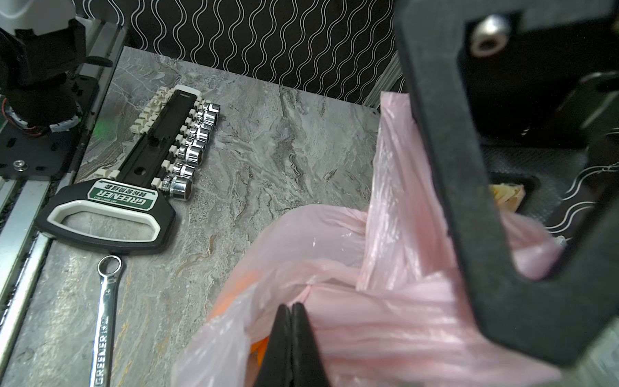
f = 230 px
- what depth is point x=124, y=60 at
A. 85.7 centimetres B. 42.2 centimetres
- B
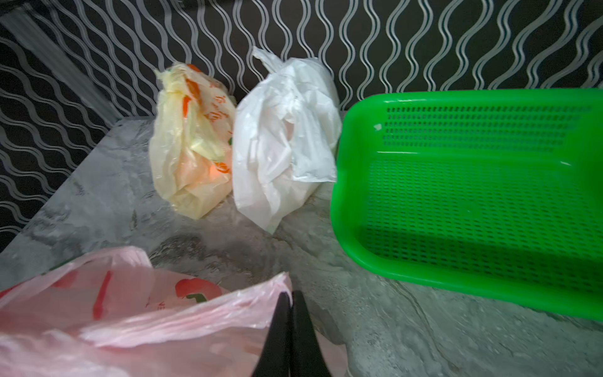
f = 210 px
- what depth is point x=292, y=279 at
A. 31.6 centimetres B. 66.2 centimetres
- A
